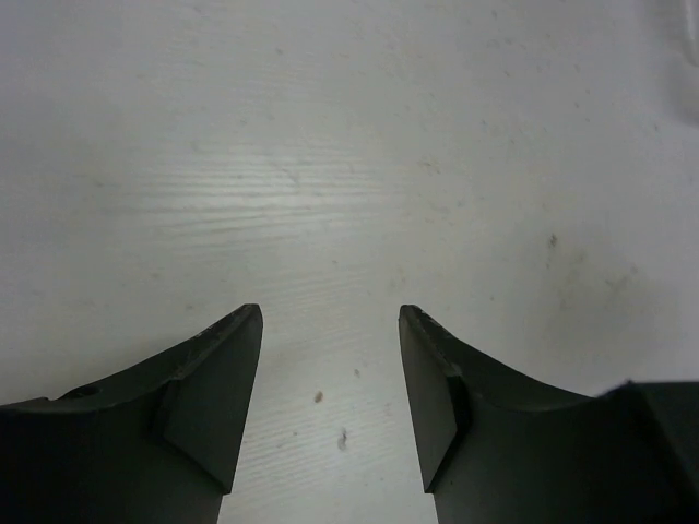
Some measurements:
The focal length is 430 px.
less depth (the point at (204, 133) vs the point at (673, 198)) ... the point at (204, 133)
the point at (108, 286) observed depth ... 0.18 metres
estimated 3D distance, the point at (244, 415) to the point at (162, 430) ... 0.06 metres
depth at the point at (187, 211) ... 0.19 metres
